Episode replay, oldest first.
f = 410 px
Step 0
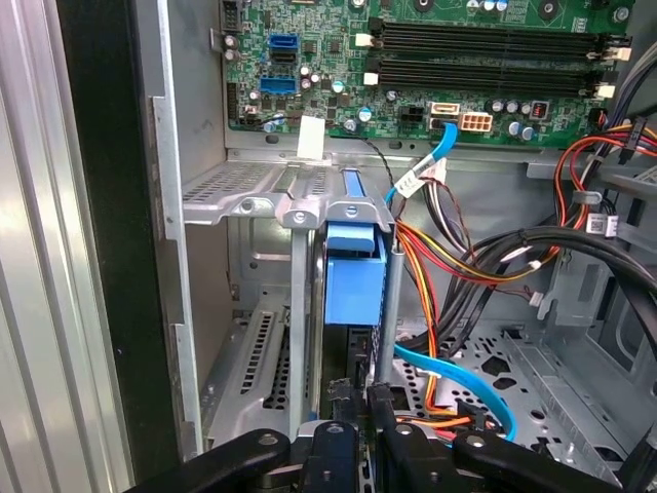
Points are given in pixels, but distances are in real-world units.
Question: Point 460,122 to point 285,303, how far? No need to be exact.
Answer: 19 cm

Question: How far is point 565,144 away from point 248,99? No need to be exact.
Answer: 21 cm

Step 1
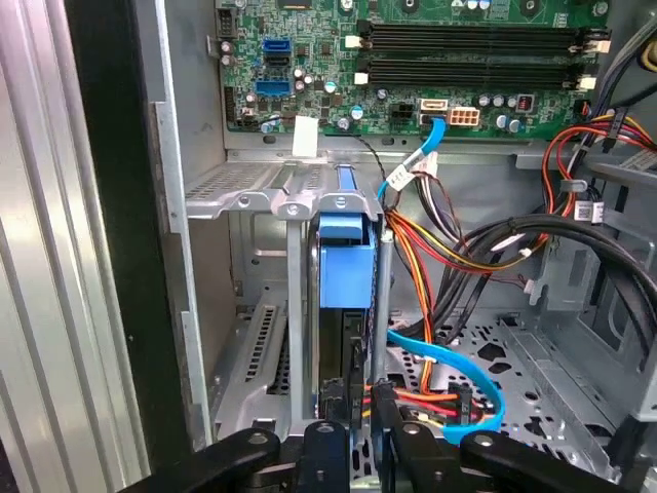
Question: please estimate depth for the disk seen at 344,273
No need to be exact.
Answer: 17 cm

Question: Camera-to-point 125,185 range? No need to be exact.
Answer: 14 cm

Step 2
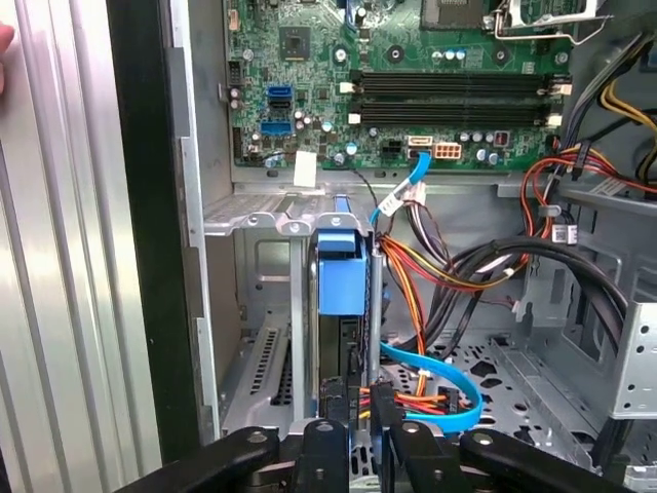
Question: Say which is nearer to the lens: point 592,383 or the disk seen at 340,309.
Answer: the disk seen at 340,309

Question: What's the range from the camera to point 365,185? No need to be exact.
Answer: 33 cm

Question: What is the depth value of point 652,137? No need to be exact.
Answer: 32 cm

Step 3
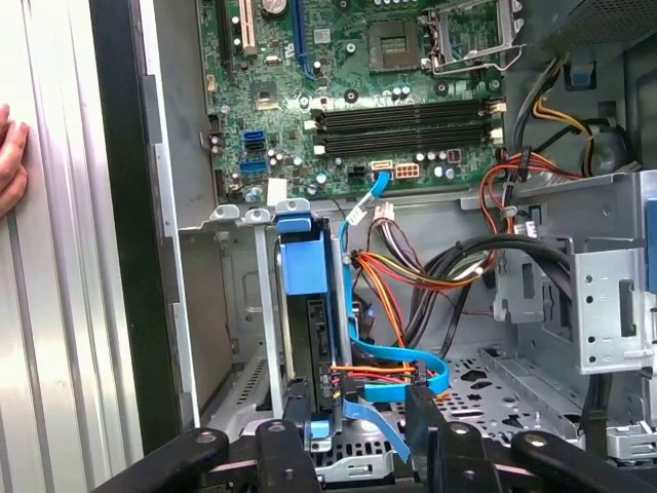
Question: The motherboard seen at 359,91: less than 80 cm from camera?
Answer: yes

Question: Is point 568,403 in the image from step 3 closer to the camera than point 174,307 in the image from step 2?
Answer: no

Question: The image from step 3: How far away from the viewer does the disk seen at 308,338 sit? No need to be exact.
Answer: 21 cm

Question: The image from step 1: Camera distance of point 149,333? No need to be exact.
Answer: 16 cm

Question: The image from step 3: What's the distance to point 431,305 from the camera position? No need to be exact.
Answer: 31 cm

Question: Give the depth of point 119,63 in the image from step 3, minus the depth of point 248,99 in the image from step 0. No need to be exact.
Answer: -8 cm

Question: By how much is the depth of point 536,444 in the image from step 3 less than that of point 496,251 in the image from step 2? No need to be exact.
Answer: 19 cm

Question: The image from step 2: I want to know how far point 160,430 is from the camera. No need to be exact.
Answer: 19 cm

